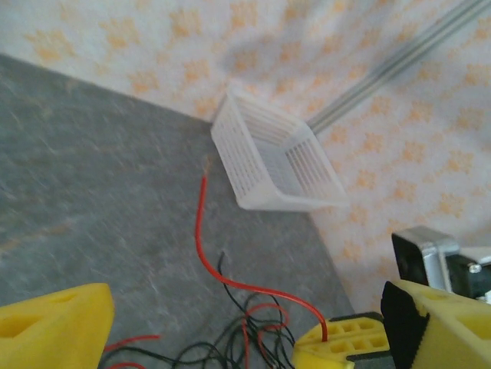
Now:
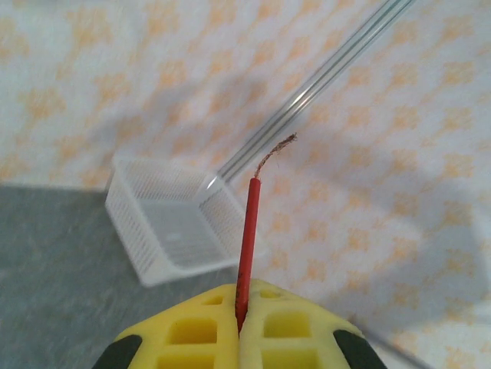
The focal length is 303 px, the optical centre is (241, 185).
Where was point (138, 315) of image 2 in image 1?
[235, 230]
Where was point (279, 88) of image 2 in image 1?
[391, 38]
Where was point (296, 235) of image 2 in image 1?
[380, 193]
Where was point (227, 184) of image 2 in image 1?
[315, 135]
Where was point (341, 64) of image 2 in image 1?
[469, 14]
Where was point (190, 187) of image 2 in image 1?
[280, 133]
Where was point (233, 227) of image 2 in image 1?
[317, 177]
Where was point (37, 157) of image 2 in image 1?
[167, 77]
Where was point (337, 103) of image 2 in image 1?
[454, 59]
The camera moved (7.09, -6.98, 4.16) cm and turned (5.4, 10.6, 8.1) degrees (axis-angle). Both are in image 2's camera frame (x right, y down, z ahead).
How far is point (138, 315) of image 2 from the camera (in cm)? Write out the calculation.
Same point in image 1: (235, 230)
Lens distortion: small
Without the rotation = (235, 230) rotated by (-5.4, -10.6, -8.1) degrees = (186, 265)
Shift in y = 265 − 315 = -50 px
Pixels from centre = 265 − 185 = 80 px
Depth = (focal length × move down − pixels from centre × move ahead) / shift = (303 × (-6.98) − 80 × 4.16) / (-50) = (-2114.94 − 332.8) / (-50) = -2447.74 / (-50) = 49.0 cm
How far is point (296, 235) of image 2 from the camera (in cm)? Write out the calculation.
Same point in image 1: (380, 193)
Lens distortion: small
Without the rotation = (380, 193) rotated by (-5.4, -10.6, -8.1) degrees = (319, 206)
Shift in y = 206 − 235 = -29 px
Pixels from centre = 206 − 185 = 21 px
Depth = (focal length × move down − pixels from centre × move ahead) / shift = (303 × (-6.98) − 21 × 4.16) / (-29) = (-2114.94 − 87.36) / (-29) = -2202.3 / (-29) = 75.9 cm
